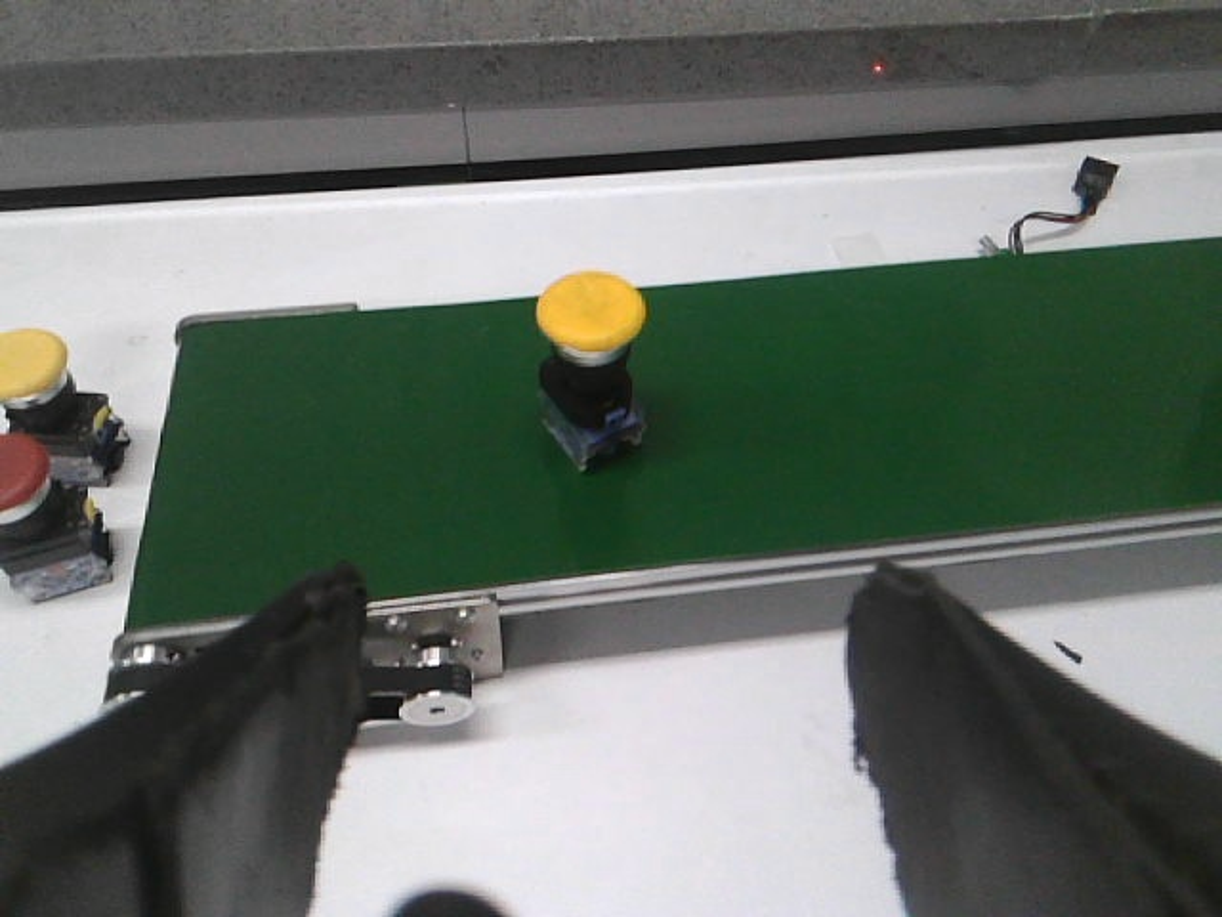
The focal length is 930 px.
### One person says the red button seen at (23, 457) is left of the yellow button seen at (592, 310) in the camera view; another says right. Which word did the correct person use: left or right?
left

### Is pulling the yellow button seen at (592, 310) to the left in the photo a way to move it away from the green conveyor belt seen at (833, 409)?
yes

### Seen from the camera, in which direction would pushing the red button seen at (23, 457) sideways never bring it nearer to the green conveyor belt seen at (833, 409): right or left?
left

